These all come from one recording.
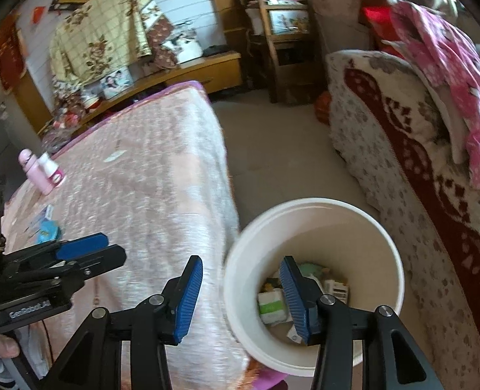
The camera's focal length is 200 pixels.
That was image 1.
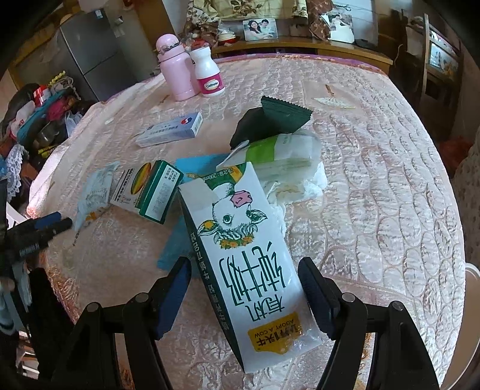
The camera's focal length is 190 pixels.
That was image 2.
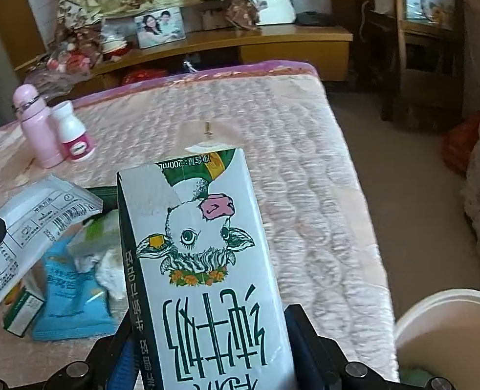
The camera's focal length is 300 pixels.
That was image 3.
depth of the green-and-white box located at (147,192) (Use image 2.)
13.5 cm
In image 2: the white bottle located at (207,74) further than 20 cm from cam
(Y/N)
Y
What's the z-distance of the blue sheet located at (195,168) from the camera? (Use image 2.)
17.5 cm
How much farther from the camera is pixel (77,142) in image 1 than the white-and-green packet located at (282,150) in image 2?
48.8 cm
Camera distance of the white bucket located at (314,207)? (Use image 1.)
31.3 cm
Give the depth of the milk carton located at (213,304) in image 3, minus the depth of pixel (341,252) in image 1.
-27.9 cm
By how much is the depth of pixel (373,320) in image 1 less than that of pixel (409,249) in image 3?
73.4 cm
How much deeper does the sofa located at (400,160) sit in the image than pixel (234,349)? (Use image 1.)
21.4 cm
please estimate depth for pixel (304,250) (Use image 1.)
41.4 cm
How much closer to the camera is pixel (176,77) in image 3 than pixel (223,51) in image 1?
53.0 cm
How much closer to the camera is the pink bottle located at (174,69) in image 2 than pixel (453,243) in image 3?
49.7 cm
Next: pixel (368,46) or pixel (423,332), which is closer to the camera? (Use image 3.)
pixel (423,332)
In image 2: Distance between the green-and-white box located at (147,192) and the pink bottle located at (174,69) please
31.5 cm
